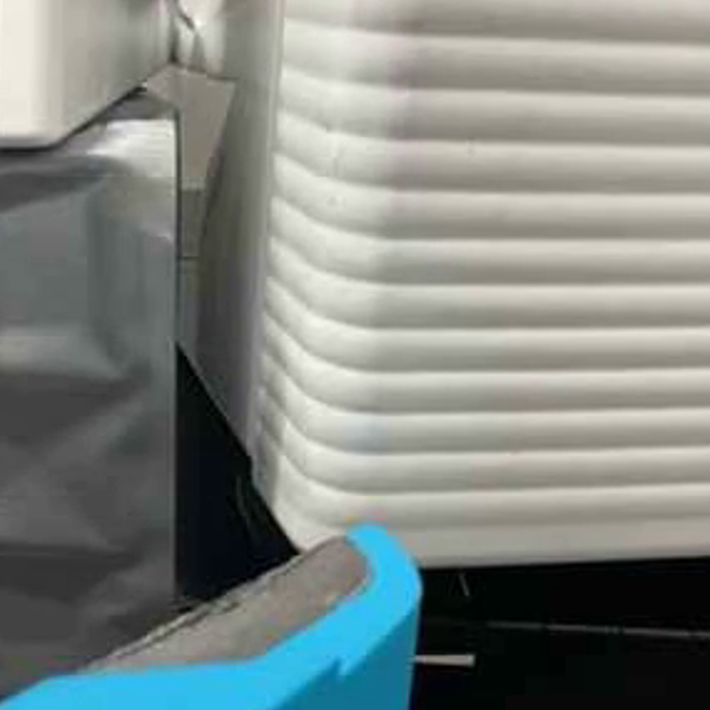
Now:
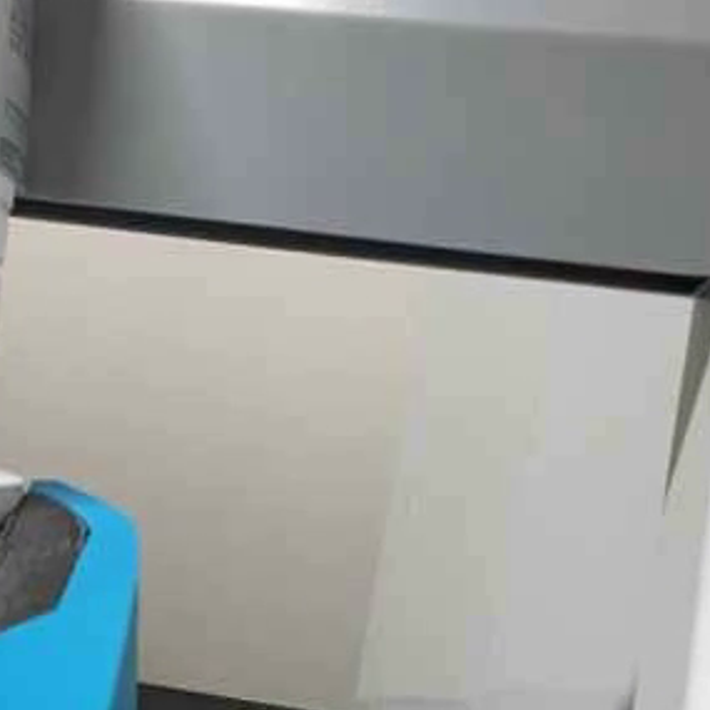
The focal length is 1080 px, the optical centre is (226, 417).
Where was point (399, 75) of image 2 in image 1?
out of view
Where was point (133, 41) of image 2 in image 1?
out of view
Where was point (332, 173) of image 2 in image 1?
out of view
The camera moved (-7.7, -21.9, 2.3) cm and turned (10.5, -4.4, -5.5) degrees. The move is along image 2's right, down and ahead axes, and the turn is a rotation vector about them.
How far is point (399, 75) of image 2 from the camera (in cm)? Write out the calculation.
Same point in image 1: out of view, so can't triangulate
Estimated depth: about 18.6 cm
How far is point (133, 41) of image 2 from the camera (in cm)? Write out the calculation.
Same point in image 1: out of view, so can't triangulate
Estimated depth: about 19.2 cm
